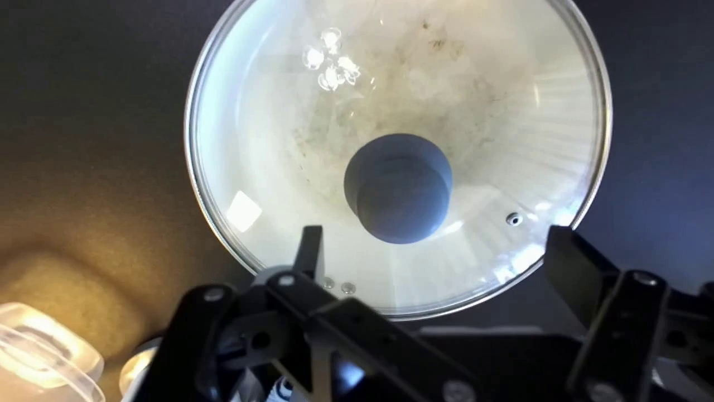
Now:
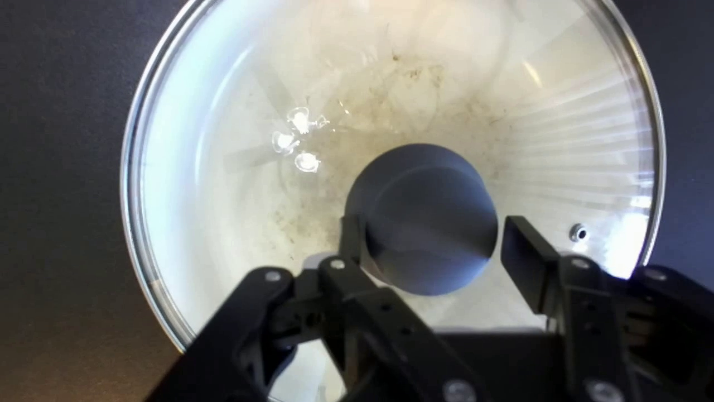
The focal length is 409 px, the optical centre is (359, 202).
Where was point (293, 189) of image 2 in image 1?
[313, 115]
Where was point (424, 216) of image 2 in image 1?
[401, 188]
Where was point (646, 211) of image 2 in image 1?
[572, 210]
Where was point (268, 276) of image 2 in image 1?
on the gripper
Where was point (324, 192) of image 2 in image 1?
[338, 124]
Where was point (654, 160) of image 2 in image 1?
[590, 177]
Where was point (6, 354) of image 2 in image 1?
[71, 186]
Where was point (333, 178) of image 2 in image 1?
[348, 115]
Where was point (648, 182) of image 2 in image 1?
[581, 191]
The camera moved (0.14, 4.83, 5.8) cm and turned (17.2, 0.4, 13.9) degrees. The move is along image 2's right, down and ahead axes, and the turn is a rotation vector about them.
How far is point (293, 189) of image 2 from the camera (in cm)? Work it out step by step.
Same point in image 1: (313, 115)
Lens distortion: small
Corrected for the turn = (313, 115) rotated by (-17.2, -0.4, -13.9) degrees = (306, 252)
Disparity in y = 252 - 189 = 63 px
Pixels from centre = 252 - 202 = 50 px
Depth = (focal length * move down - pixels from centre * move ahead) / disparity = (409 * 4.83 - 50 * 5.8) / 63 = (1975.47 - 290) / 63 = 1685.47 / 63 = 26.8 cm
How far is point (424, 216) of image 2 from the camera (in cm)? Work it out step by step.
Same point in image 1: (401, 188)
Lens distortion: small
Corrected for the turn = (401, 188) rotated by (-17.2, -0.4, -13.9) degrees = (410, 302)
Disparity in y = 302 - 216 = 86 px
Pixels from centre = 302 - 202 = 100 px
Depth = (focal length * move down - pixels from centre * move ahead) / disparity = (409 * 4.83 - 100 * 5.8) / 86 = (1975.47 - 580) / 86 = 1395.47 / 86 = 16.2 cm
